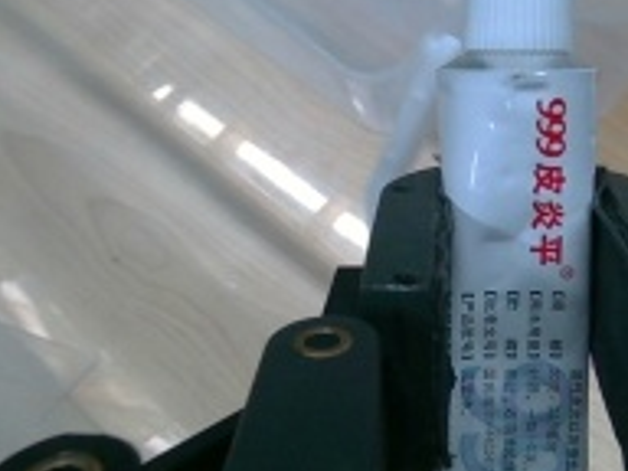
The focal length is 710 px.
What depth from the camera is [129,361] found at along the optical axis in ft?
0.937

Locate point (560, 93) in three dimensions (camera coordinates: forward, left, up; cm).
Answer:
(8.6, -3.2, 1.8)

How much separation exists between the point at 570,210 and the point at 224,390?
0.669 ft

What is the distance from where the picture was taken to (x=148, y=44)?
339 mm

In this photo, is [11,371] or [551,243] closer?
[551,243]

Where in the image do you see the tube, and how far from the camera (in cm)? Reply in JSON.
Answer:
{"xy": [518, 266], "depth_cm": 9.0}

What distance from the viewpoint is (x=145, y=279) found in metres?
0.296

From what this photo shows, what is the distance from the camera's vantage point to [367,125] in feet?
0.984

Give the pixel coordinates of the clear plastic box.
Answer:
(256,1)

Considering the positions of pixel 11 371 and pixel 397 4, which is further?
pixel 397 4

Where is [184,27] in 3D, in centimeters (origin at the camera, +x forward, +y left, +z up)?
(33.9, 5.8, 9.6)

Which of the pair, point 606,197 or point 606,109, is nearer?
point 606,197

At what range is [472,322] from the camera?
9.3cm

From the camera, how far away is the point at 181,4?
344 mm

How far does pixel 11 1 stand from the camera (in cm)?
36.5

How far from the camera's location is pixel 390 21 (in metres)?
0.317

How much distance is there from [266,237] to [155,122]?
7.6cm

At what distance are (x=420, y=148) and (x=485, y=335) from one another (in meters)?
0.205

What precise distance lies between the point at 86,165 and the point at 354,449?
0.931 ft
